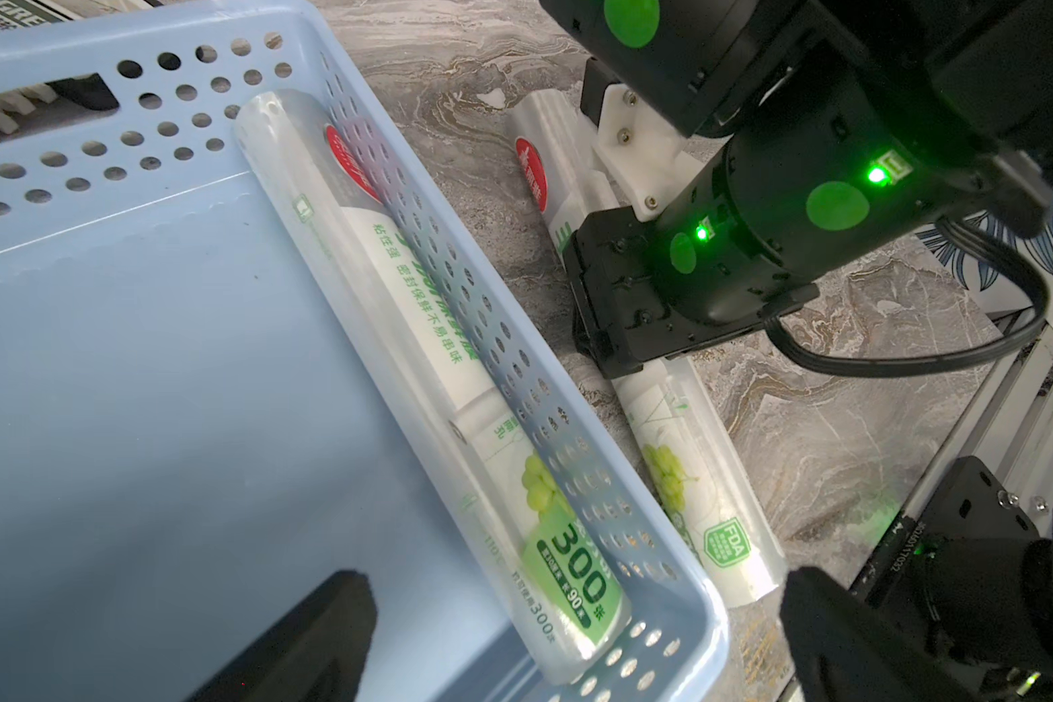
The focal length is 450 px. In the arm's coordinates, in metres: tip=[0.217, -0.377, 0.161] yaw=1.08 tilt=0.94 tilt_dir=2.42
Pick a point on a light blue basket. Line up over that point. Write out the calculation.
Light blue basket: pixel (706, 620)
Spot straight below the gripper: (502, 584)
Gap right in the image ≈ 0.070 m
Gap up in the image ≈ -0.012 m
Image right, in the arm's axes = (cos(yaw), sin(yaw)) = (cos(1.08), sin(1.08)) = (0.471, 0.882)
Image up, in the arm's axes = (-sin(yaw), cos(yaw)) = (-0.882, 0.471)
Move = gap right · image right + gap up · image up = 0.070 · (0.471, 0.882) + (-0.012) · (-0.882, 0.471) = (0.044, 0.056) m
Target = tip + move = (0.217, -0.377) + (0.044, 0.056) = (0.261, -0.321) m
Distance to move = √(0.044² + 0.056²) = 0.071 m
Lined up to begin with (within 0.02 m)? 0.071 ≥ 0.02, so no
